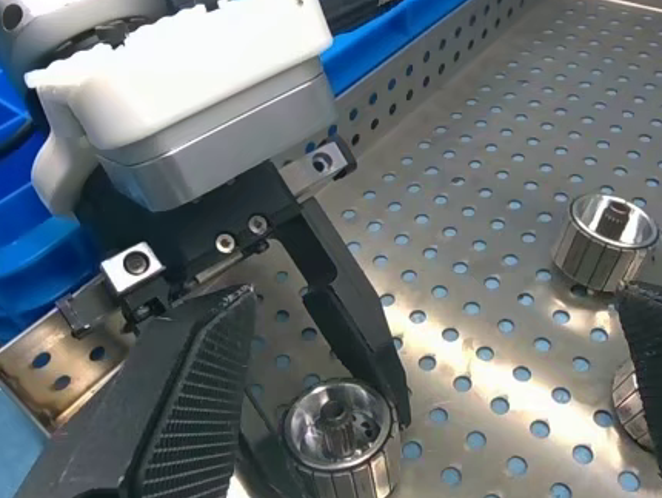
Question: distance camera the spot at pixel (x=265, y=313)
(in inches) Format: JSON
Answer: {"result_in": 10.1}

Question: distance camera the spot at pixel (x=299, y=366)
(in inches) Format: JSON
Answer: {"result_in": 9.3}

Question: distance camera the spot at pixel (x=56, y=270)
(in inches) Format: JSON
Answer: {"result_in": 8.7}

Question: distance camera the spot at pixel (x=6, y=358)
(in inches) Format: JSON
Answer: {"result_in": 8.0}

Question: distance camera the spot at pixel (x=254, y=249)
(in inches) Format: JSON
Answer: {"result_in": 7.0}

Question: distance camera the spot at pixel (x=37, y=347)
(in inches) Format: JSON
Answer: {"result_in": 8.3}

